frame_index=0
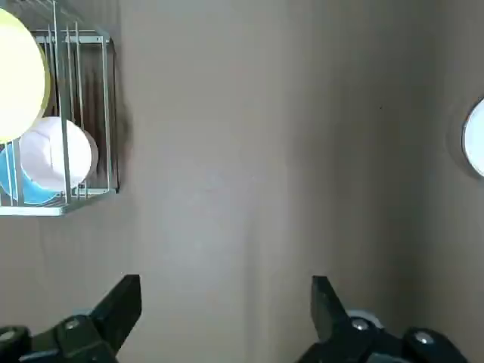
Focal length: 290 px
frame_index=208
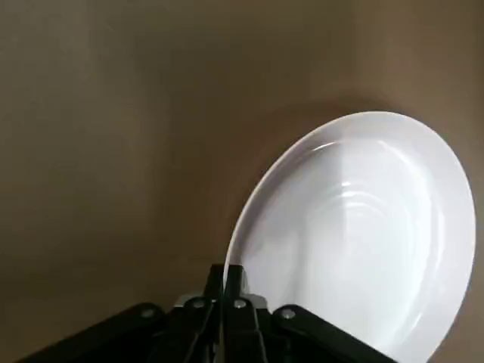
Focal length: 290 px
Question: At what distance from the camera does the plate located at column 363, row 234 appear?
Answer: 7.6 in

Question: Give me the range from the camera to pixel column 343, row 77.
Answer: 7.0 in

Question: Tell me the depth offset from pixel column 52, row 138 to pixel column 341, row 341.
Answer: -1.7 in

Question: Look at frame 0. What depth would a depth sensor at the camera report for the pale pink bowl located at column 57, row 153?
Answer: 20.0 in

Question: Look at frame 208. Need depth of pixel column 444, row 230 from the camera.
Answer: 8.2 in

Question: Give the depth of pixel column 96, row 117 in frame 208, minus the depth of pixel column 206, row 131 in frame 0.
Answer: -17.5 in

